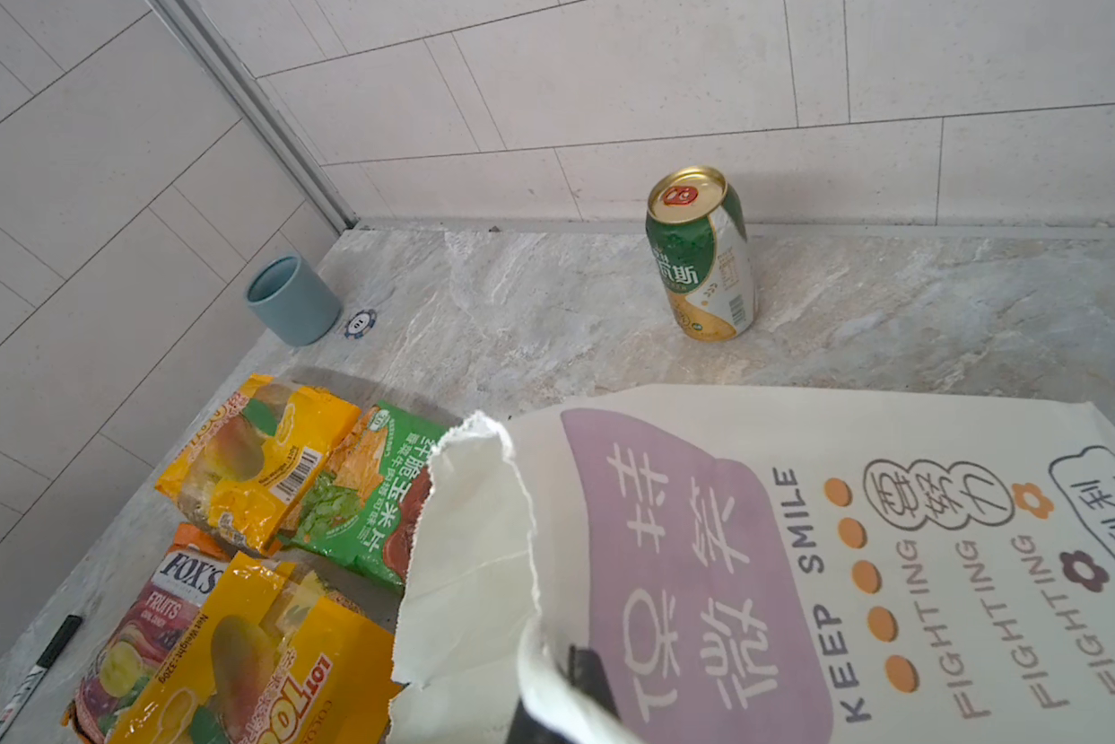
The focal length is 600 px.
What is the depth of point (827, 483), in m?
0.181
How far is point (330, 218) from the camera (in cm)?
86.8
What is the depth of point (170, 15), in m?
0.673
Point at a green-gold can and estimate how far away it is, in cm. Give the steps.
Pixel: (699, 241)
Edge pixels: (679, 171), (727, 338)
Size in the image = √((727 - 679)² + (338 - 171)²) = 174 px
Physical size ≈ 12.1 cm
Depth = focal length · physical size / size in the image = 600 · 12.1 / 174 = 41.7 cm
